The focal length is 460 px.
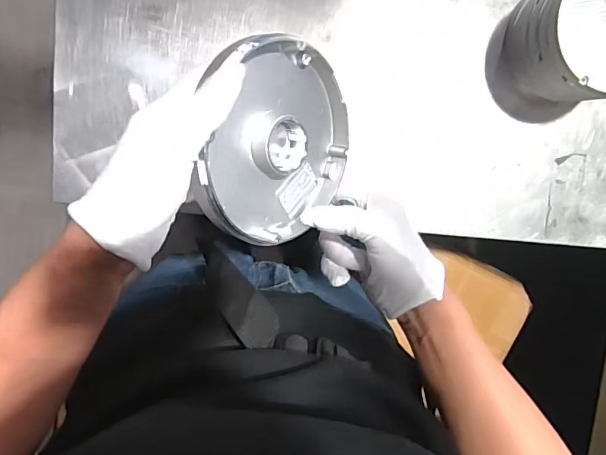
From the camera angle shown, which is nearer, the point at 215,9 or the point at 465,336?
the point at 465,336

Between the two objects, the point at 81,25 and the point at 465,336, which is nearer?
the point at 465,336

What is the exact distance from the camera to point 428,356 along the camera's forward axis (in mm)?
363

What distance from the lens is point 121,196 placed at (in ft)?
0.810

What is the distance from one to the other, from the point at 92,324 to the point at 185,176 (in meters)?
0.108

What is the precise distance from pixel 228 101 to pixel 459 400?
0.911 ft

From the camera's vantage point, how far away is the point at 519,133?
62.1 cm

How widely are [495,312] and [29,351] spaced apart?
83.9 cm

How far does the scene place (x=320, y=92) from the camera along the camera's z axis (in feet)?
1.159

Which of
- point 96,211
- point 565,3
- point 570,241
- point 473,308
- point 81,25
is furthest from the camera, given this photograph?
point 473,308

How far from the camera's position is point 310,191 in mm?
367

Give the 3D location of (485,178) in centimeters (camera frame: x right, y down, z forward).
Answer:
(26.6, -7.1, 65.9)

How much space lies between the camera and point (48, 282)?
0.252 meters

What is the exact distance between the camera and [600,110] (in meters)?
0.593

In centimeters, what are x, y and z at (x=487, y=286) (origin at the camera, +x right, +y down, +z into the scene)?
(36.3, 11.6, 89.1)

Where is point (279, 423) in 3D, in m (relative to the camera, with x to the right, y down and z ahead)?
(-0.012, 0.100, 0.236)

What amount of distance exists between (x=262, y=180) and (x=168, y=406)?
15.8cm

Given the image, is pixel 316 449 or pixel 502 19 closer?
pixel 316 449

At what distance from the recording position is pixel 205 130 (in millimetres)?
256

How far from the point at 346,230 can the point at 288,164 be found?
0.064 metres

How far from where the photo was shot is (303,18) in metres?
0.566

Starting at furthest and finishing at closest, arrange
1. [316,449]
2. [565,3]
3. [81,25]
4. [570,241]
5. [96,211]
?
[570,241] → [81,25] → [565,3] → [96,211] → [316,449]

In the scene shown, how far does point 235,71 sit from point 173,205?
0.268ft
